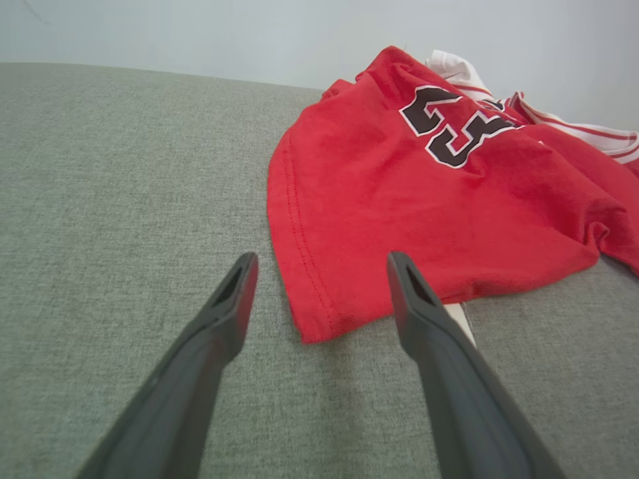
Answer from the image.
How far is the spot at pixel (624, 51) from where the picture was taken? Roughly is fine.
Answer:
About 56 centimeters
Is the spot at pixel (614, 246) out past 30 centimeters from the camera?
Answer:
No
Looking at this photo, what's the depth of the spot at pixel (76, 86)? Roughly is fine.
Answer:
About 27 centimeters
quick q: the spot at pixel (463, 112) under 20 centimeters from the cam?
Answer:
No
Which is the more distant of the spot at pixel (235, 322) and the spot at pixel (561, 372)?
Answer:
The spot at pixel (561, 372)
